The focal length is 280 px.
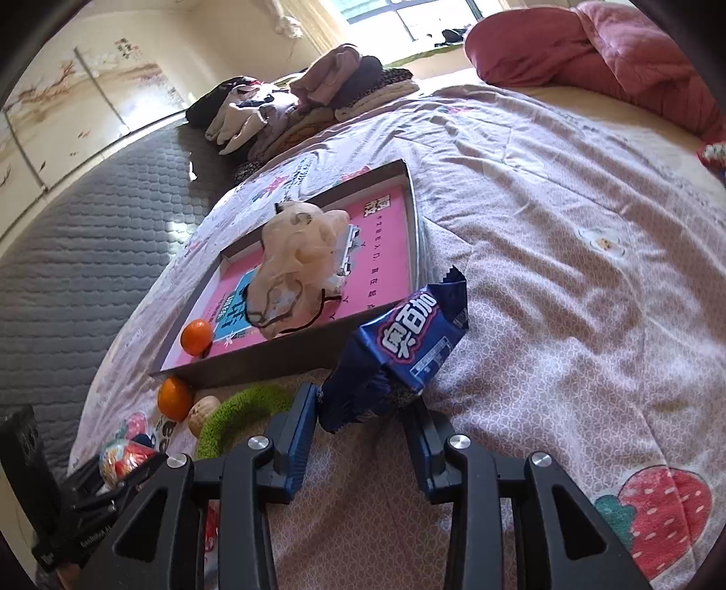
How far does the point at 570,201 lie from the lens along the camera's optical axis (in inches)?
5.89

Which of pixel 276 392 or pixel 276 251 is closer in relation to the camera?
pixel 276 251

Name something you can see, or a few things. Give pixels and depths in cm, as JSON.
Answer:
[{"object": "blue snack packet", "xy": [399, 350], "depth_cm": 8.2}]

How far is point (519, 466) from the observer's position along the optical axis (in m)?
0.064

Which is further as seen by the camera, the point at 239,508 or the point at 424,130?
the point at 424,130

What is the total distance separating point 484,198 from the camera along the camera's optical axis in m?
0.206

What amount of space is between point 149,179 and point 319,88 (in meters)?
0.812

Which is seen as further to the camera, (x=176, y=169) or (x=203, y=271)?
(x=176, y=169)

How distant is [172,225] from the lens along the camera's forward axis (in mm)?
879

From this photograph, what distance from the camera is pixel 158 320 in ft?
1.455

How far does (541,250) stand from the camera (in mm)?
142

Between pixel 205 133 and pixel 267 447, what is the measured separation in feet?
5.466

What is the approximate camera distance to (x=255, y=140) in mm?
1085

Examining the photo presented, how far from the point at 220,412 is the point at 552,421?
0.170 m

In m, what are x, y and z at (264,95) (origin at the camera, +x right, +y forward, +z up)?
(-0.504, 1.050, 1.167)

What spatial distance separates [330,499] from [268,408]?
61 millimetres

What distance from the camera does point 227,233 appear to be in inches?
21.21

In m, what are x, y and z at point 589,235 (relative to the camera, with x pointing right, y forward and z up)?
(0.140, 0.122, 0.050)
